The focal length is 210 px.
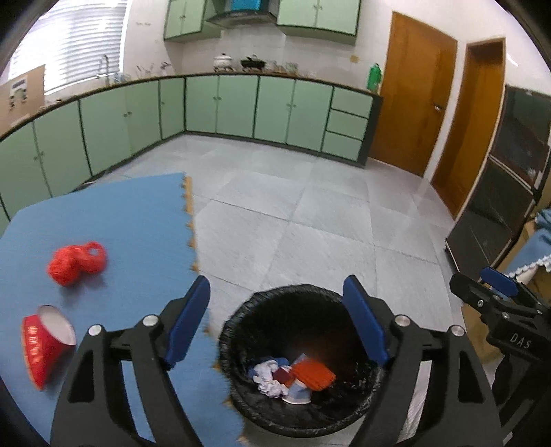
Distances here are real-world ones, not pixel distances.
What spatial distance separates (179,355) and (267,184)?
54.94 inches

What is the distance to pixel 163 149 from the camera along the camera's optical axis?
1.821 m

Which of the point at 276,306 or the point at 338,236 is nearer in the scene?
the point at 276,306

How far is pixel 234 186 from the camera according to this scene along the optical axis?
1351 millimetres

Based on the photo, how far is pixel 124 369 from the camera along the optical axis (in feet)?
0.375

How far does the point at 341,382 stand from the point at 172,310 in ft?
1.610

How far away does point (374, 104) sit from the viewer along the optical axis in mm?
1521

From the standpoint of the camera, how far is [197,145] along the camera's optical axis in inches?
75.97

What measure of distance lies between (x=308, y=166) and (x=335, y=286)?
1.206m

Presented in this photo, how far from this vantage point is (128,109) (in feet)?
4.264

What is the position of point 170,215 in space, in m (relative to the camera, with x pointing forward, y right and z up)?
(0.273, -0.152, 0.015)

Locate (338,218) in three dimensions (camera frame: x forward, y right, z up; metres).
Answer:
(1.212, 0.351, 0.042)

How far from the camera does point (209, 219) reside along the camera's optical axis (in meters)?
1.061

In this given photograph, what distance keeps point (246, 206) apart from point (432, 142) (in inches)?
92.11

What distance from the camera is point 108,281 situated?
178 mm

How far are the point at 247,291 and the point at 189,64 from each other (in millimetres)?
3064

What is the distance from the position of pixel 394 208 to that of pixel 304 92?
1.282 m

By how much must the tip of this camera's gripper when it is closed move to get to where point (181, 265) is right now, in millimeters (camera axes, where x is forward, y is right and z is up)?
(81, -106, -9)

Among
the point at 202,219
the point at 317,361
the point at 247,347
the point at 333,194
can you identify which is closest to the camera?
the point at 247,347

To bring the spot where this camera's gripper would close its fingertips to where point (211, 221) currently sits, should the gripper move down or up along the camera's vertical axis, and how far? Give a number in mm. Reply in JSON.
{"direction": "up", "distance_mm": 54}

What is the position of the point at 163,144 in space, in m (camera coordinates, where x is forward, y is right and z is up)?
(1.956, -1.256, 0.895)

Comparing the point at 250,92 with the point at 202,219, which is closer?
the point at 202,219

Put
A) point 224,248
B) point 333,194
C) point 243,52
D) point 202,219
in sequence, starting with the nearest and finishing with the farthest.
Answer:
point 224,248 < point 202,219 < point 333,194 < point 243,52

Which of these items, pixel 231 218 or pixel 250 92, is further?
pixel 250 92

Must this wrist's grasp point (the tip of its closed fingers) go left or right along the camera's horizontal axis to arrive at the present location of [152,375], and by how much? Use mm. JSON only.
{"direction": "left", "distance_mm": 39}

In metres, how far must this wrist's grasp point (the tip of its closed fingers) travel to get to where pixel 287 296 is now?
0.335

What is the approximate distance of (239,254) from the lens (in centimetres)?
90.6
